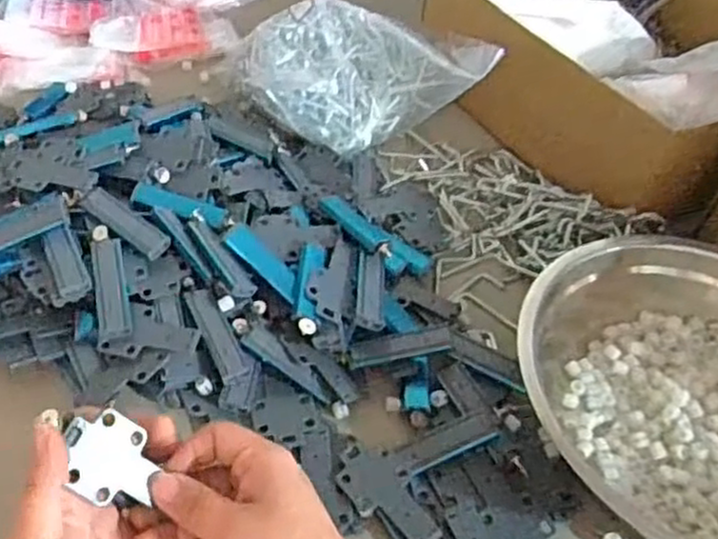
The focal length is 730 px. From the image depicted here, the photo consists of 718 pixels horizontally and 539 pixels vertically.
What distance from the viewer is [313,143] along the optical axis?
2.230ft

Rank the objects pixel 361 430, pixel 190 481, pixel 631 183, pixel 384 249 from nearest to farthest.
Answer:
pixel 190 481 < pixel 361 430 < pixel 384 249 < pixel 631 183

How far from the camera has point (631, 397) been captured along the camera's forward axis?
55.3cm

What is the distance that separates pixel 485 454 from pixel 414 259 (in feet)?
0.56

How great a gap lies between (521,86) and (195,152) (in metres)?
0.31

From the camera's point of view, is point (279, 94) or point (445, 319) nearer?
point (445, 319)

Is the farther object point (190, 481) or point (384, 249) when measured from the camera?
point (384, 249)

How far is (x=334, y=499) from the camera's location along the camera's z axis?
1.563 feet

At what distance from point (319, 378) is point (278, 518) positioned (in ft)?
0.53

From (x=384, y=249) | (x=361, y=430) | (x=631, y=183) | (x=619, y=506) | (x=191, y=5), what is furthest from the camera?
(x=191, y=5)

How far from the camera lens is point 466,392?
53.3 cm

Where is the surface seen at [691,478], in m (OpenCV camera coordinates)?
(0.208, 0.131, 0.508)

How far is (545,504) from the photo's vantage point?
49.3 cm

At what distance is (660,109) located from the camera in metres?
0.64

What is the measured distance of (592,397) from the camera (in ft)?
1.82

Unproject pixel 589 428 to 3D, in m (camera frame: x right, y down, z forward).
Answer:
(0.154, 0.107, 0.536)

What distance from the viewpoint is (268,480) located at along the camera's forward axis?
0.38 m

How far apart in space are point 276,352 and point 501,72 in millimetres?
366

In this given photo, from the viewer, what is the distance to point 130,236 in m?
0.53

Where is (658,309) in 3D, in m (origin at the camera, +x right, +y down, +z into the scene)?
(0.233, 0.030, 0.619)

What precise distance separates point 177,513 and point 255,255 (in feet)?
0.72

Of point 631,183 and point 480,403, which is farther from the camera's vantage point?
point 631,183

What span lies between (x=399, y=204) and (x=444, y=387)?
183 mm
